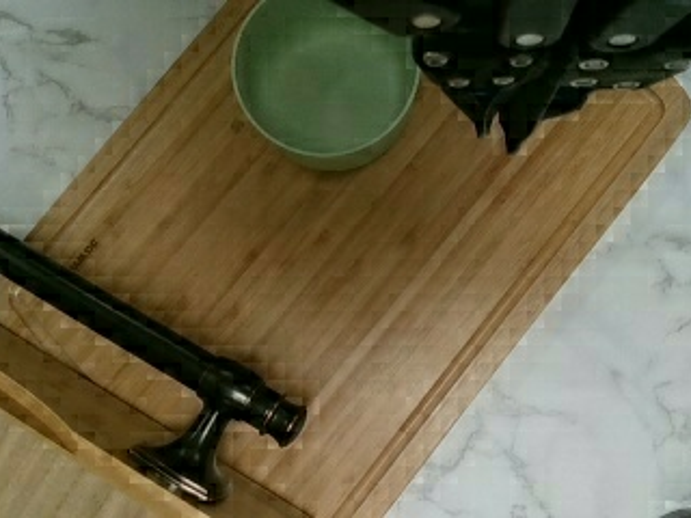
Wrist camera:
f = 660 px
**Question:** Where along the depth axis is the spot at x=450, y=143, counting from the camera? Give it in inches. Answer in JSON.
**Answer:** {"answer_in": 17.3}

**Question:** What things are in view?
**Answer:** A green bowl, a wooden board, a black bar on a mount, another wooden item at the corner, a marbled surface and a black gripper.

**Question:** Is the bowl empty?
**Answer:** Yes, it looks empty.

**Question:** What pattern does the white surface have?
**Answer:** It has grey, marble-like veins.

